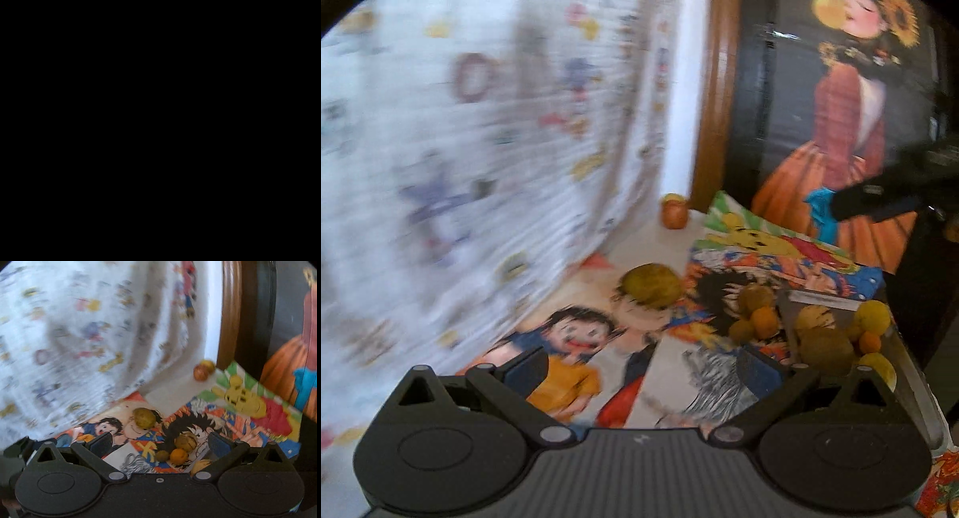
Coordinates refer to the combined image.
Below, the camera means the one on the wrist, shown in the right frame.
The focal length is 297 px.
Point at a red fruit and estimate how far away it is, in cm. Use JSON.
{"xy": [675, 215], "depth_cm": 59.8}
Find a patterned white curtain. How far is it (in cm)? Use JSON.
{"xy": [481, 160], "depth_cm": 16.2}
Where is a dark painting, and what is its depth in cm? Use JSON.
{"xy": [852, 119], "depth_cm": 62.8}
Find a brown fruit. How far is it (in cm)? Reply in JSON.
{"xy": [756, 297], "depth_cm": 33.5}
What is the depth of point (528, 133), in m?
0.195
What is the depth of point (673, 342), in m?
0.294
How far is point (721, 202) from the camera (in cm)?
67.0
